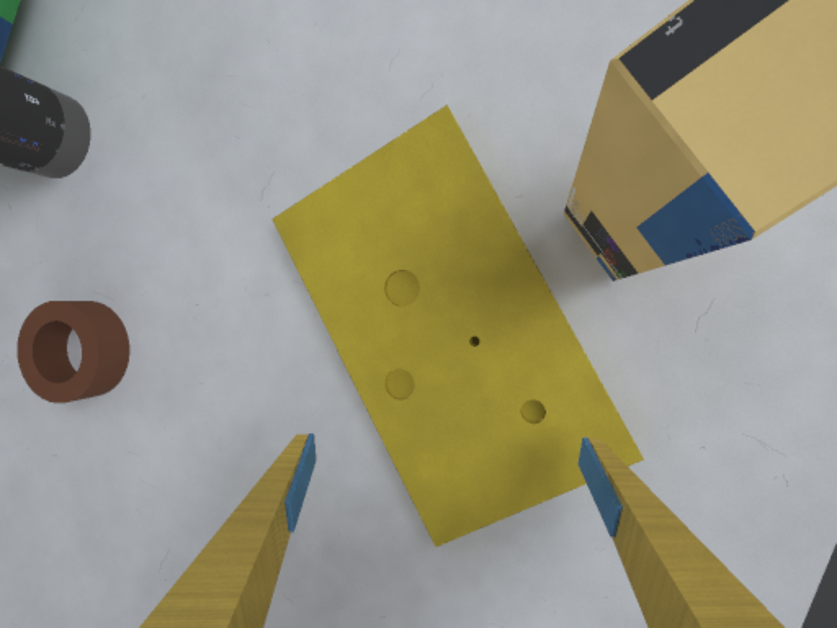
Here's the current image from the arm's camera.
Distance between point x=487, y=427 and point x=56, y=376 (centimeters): 22.7
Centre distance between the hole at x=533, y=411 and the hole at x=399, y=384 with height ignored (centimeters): 5.8
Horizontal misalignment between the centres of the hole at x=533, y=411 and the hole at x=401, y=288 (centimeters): 7.6
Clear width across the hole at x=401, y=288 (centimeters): 1.6
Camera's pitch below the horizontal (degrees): 76
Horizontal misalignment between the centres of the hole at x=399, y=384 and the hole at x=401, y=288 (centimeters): 4.2
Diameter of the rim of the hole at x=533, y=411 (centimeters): 1.0
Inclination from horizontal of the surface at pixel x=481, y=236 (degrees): 0
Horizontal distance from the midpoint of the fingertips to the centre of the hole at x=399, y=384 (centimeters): 3.2
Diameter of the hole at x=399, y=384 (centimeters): 1.4
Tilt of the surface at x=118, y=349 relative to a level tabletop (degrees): 90
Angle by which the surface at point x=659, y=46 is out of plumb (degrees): 90
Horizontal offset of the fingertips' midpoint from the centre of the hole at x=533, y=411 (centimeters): 3.0
